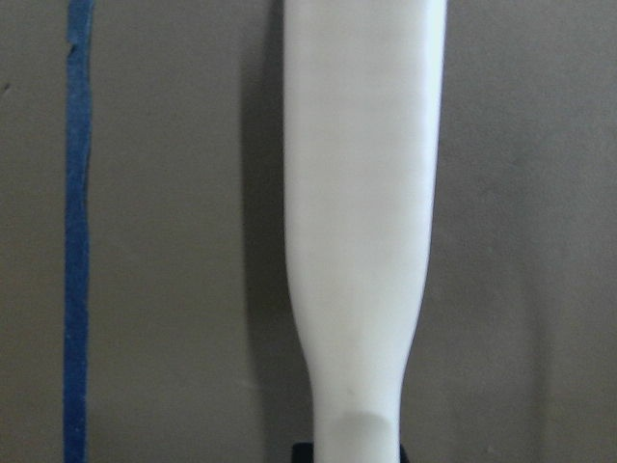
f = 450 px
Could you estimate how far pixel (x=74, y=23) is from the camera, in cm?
17.1
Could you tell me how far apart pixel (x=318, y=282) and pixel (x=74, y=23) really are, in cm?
14.1
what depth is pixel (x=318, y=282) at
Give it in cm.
12.1
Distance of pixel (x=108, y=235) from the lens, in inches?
7.0
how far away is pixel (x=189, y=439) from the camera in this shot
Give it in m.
0.183
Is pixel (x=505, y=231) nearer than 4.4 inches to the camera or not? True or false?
False
